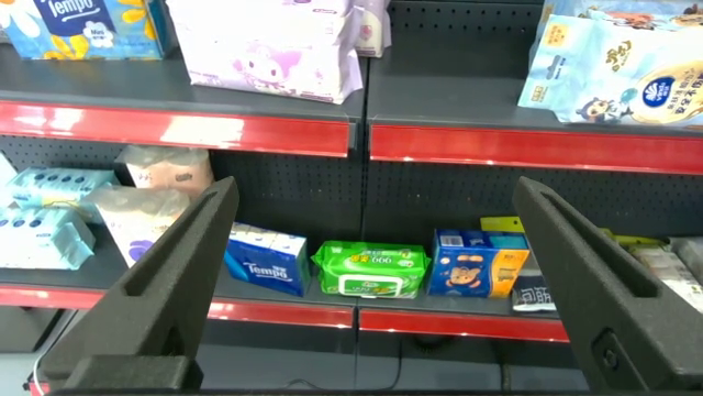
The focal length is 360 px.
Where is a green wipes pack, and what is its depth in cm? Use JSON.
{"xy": [369, 270], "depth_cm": 62.3}
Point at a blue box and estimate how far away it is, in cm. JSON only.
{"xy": [479, 260], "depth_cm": 62.6}
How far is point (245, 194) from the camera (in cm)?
82.5
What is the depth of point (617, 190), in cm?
75.9
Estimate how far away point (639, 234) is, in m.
0.817
